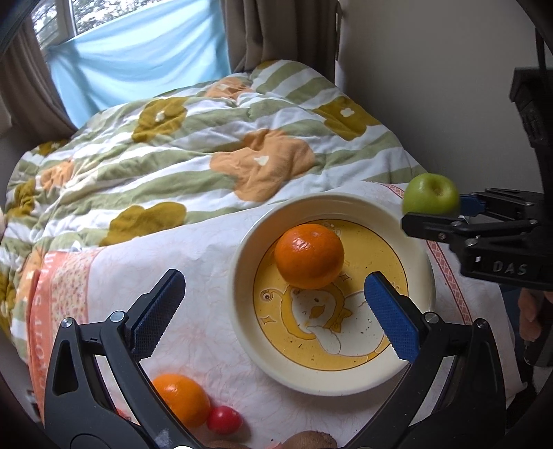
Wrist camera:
1. 10 centimetres of clearance, enough for the large orange seen at <308, 251>? (Y/N)
Y
2. Which one is closer up, the plate or the small green apple?
the small green apple
3. In this picture, how far from the camera is the large orange seen at <308, 251>?
16.5 centimetres
4. Need depth of the white cloth seen at <198, 345> from the camera.
16.5 centimetres
